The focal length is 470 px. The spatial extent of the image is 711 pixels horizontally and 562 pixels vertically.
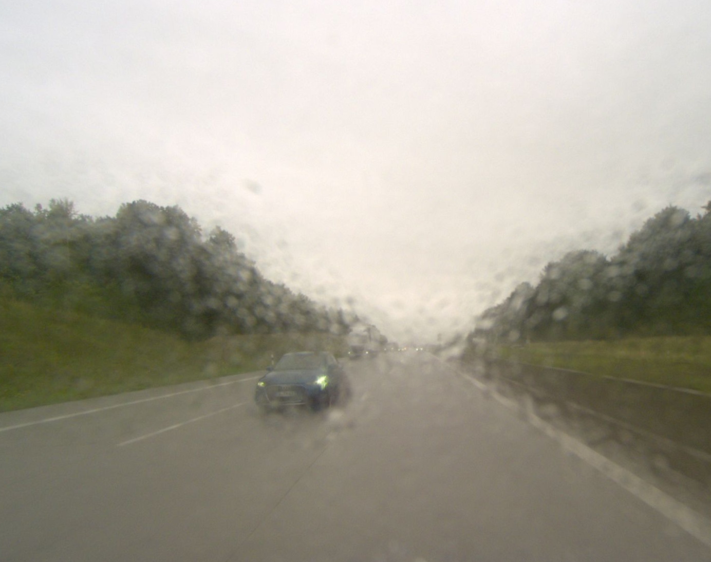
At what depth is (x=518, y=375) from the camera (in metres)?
13.3

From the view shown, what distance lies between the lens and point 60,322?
31628mm

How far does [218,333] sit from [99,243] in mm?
19258

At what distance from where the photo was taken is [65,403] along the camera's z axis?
16.5 m

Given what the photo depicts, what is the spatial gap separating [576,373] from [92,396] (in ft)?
55.9

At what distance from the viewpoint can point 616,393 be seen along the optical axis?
6446 mm

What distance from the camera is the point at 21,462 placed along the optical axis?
785 cm

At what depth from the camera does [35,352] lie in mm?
24483

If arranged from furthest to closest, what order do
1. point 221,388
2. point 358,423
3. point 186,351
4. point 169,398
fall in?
point 186,351 → point 221,388 → point 169,398 → point 358,423

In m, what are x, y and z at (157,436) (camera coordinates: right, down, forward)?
(-3.88, 3.16, 9.64)

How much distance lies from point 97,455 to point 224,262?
76.5 meters

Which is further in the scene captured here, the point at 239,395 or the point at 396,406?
the point at 239,395

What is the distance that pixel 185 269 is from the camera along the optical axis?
67124 mm

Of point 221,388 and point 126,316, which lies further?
point 126,316

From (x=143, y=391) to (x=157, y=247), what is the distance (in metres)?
54.3

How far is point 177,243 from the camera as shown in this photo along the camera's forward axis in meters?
66.3

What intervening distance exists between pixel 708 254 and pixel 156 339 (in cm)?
7637

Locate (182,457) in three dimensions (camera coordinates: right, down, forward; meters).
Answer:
(-2.70, 2.84, 7.55)

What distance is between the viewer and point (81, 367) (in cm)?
2550

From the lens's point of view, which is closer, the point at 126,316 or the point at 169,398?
the point at 169,398

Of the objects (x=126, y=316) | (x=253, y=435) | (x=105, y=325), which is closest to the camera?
(x=253, y=435)

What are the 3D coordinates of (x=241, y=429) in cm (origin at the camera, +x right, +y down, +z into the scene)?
(-233, 317, 993)

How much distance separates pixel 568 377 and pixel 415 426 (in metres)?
3.22
